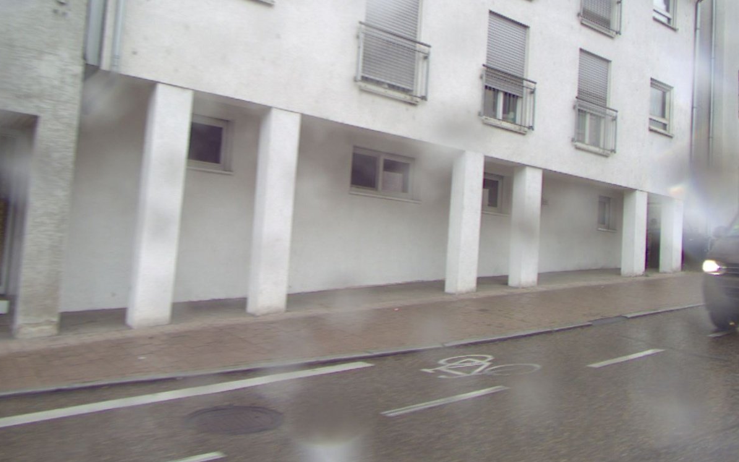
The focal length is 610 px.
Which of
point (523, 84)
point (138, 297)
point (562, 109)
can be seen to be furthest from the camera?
point (562, 109)

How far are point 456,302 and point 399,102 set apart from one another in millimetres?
3469

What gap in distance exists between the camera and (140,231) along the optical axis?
7.89 metres

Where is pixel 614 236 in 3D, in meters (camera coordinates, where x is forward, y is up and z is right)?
(18.65, -0.11, 6.93)

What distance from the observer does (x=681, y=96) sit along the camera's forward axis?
17649 mm

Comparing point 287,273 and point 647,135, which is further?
point 647,135

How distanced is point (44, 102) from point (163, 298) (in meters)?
2.91

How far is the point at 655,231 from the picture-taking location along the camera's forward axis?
1753 cm

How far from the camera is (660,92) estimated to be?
17242 mm

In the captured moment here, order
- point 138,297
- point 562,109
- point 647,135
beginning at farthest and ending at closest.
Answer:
point 647,135 → point 562,109 → point 138,297

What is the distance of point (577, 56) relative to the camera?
1455 centimetres

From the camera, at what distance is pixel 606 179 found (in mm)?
15722

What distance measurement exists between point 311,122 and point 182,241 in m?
3.39

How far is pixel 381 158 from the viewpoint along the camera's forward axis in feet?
49.6

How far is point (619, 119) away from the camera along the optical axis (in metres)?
15.6

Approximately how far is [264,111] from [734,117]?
16.3 metres

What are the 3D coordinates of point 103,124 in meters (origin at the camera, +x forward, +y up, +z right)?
(8.99, 1.60, -4.15)

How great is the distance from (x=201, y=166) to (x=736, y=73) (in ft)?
54.5

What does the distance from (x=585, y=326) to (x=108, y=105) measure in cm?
775

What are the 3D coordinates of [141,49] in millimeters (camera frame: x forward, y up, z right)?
(7763, 2348, -3062)

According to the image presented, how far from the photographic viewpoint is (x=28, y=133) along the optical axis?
8.66 meters

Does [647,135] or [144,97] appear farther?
[647,135]

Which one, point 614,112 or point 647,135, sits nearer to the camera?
point 614,112
